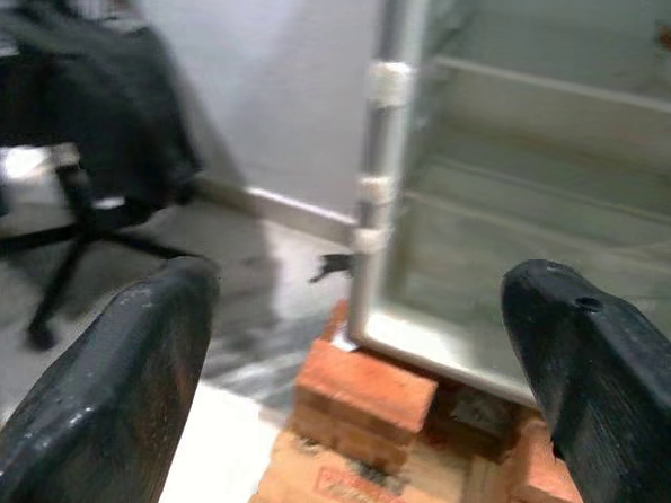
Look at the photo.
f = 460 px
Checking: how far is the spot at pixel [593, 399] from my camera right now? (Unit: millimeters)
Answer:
68 millimeters
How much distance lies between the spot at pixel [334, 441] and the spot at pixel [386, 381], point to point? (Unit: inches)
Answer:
6.6 inches
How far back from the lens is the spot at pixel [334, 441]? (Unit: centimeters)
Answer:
79.7 centimeters
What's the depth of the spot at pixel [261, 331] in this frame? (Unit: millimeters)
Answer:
997 millimeters
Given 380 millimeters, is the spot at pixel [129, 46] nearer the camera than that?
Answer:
no
